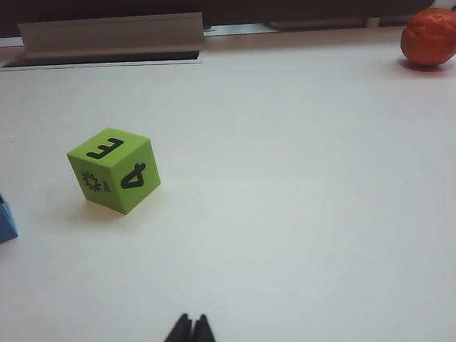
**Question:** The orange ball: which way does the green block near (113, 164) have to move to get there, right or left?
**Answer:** Right

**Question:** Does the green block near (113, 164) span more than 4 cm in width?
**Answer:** Yes

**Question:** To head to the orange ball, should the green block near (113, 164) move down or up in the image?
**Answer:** Up

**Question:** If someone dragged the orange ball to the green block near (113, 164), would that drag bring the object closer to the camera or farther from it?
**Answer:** Closer

